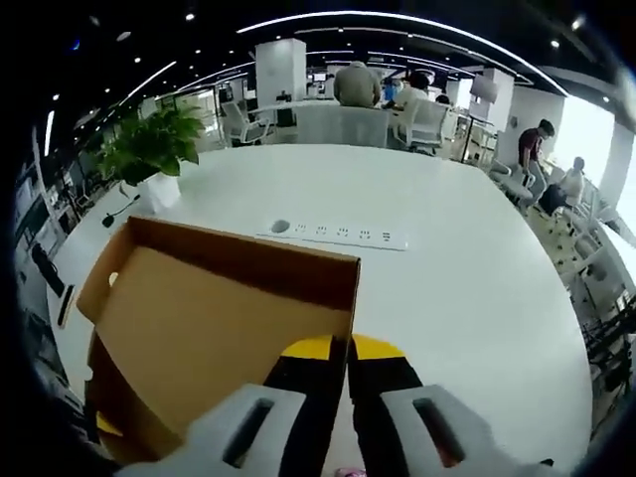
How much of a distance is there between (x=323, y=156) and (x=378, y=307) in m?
0.612

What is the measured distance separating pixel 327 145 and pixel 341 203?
0.484 metres

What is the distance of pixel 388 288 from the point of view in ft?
1.011

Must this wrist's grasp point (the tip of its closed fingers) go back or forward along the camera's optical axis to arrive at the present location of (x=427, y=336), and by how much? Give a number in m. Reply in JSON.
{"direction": "forward", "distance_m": 0.119}

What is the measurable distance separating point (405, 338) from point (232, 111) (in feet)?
8.817

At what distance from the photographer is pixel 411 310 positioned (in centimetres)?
27.8

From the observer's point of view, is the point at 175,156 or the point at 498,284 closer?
the point at 498,284

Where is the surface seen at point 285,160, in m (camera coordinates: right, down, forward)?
(-0.173, -0.301, 0.703)

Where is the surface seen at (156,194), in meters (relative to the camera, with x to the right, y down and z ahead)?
(-0.532, -0.149, 0.449)

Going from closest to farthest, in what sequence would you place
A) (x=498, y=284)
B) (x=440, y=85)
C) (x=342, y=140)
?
(x=498, y=284) < (x=342, y=140) < (x=440, y=85)

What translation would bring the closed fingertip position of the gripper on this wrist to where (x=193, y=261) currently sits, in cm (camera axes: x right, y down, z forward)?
(-13.8, -3.9, 3.1)

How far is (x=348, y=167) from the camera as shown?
64.1 cm

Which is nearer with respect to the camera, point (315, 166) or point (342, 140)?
point (315, 166)

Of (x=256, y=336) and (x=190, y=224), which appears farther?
(x=190, y=224)

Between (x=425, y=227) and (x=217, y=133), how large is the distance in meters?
4.797

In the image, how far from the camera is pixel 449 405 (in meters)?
0.045

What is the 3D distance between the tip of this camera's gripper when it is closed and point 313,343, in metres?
0.038

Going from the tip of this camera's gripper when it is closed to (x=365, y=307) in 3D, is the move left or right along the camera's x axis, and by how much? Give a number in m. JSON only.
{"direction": "right", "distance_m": 0.034}

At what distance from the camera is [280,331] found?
0.422 feet

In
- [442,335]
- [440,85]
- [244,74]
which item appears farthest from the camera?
[244,74]

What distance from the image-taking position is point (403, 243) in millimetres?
380

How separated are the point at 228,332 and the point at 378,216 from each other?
0.381 meters

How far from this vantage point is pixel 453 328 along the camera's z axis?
25.0cm

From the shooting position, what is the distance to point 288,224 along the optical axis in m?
0.424

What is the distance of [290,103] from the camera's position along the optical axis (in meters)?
2.747

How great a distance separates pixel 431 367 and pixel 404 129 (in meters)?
2.361

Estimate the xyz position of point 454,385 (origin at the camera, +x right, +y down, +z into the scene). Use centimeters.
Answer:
(15.5, 18.1, 18.9)
